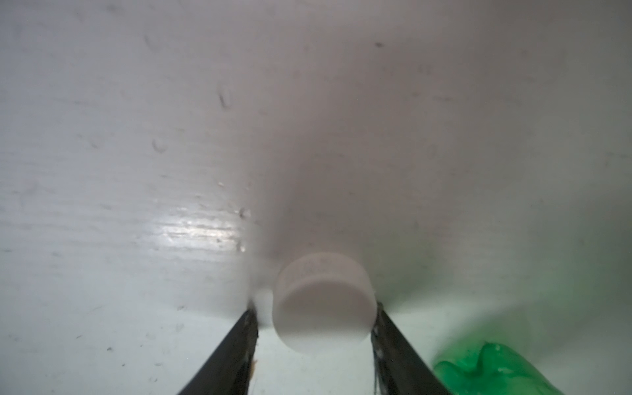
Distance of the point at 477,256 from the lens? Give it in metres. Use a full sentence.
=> The point at 477,256 has a depth from the camera of 0.090 m.
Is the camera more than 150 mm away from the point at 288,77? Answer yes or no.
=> No
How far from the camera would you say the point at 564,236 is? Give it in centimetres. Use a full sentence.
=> From where the picture was taken, the point at 564,236 is about 8.8 cm away.
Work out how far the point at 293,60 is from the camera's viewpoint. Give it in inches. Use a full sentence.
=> The point at 293,60 sits 2.3 in from the camera.
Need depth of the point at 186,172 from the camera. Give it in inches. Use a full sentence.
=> The point at 186,172 appears at a camera distance of 2.7 in.
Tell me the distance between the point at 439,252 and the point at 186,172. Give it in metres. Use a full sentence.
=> In the real scene, the point at 439,252 and the point at 186,172 are separated by 0.095 m, point to point.
